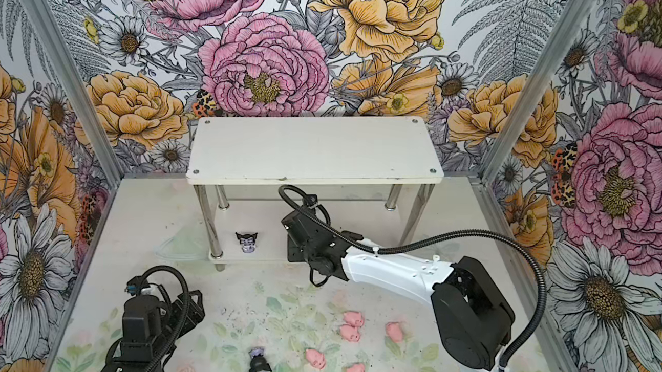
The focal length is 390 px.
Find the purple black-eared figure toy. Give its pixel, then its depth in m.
(248, 242), 0.927 m
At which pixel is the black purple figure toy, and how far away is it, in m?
(258, 364), 0.838 m
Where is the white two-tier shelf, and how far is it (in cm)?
(222, 153), 79.6 cm
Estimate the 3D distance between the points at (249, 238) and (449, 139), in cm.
69.7
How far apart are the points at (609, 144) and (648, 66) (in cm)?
15.8
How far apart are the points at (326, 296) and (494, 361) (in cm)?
48.3
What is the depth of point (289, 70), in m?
1.000
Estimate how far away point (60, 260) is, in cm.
96.2
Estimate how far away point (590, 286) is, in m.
0.870
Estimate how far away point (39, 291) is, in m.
0.882
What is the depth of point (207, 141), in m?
0.816
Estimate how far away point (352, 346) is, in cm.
89.2
